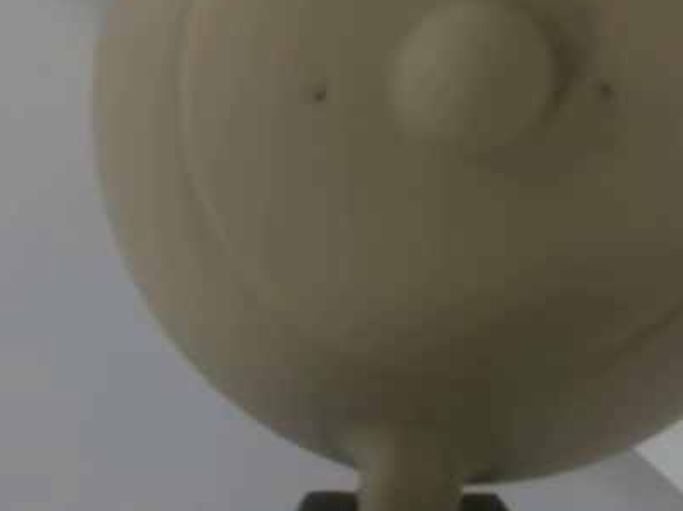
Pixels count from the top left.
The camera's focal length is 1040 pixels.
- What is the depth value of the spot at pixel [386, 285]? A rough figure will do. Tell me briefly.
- The distance from the camera to the spot at pixel [386, 285] is 0.09 m.
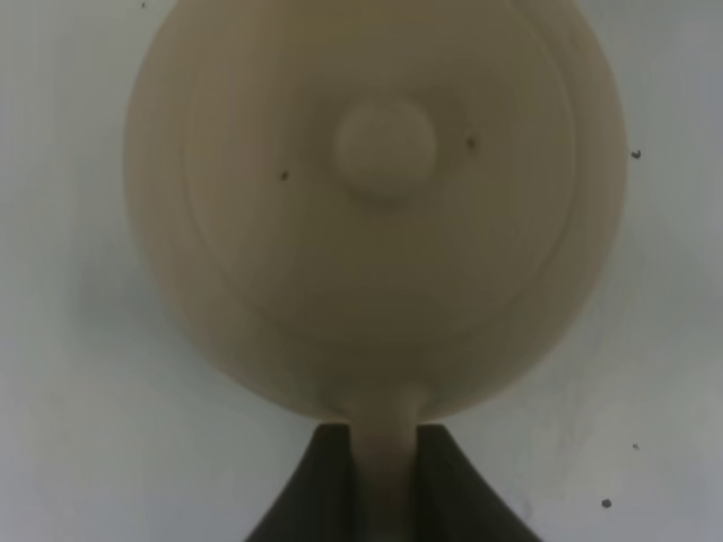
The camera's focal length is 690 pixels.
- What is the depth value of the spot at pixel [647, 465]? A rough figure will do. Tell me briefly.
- The distance from the camera to the spot at pixel [647, 465] is 0.16 m.
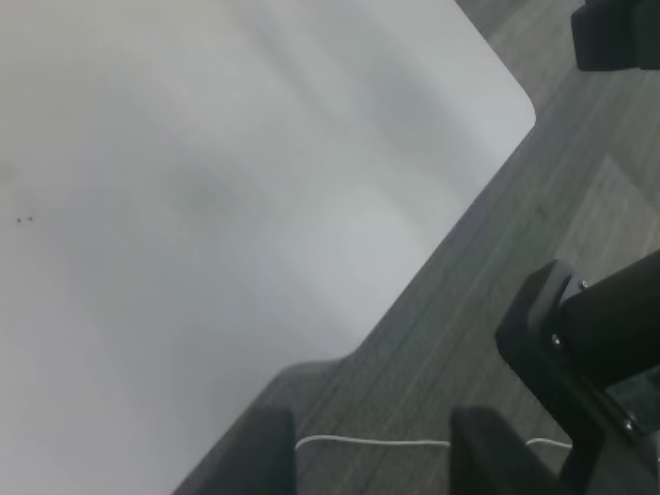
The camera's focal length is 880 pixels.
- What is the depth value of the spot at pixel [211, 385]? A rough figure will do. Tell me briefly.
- The distance from the camera to the spot at pixel [211, 385] is 0.38 m.
